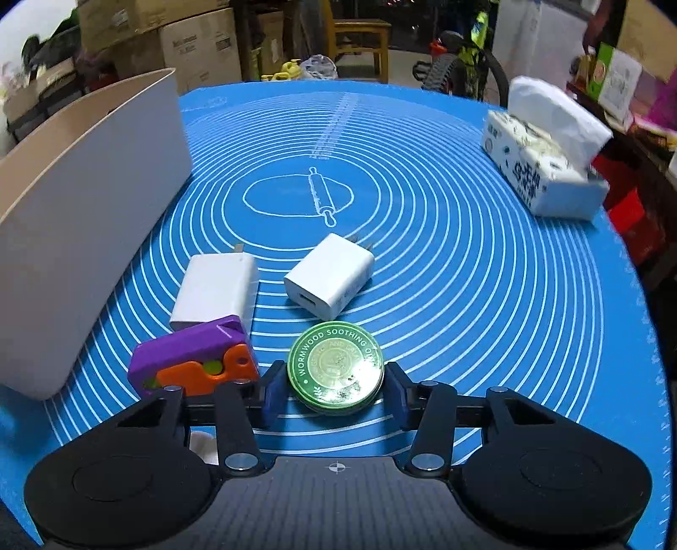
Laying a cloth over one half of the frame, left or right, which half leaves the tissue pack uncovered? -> left
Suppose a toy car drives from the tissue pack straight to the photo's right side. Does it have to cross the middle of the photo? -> no
